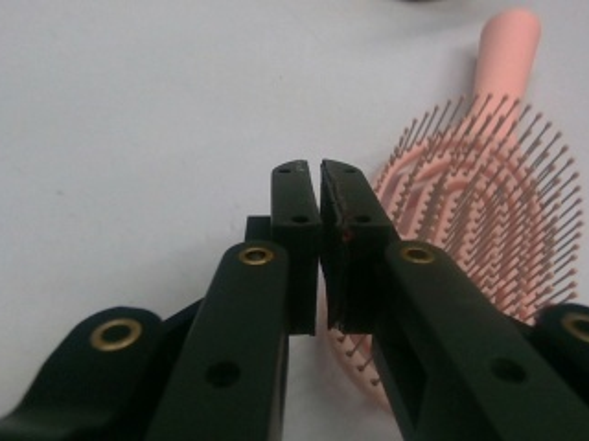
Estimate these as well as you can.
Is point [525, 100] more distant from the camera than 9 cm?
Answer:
yes
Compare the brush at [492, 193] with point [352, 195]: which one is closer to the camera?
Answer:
point [352, 195]
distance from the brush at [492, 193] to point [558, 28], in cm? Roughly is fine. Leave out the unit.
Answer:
19
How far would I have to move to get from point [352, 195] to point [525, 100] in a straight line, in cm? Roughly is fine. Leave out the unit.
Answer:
18
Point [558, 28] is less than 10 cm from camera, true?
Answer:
no
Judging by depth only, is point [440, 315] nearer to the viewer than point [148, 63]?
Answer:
yes
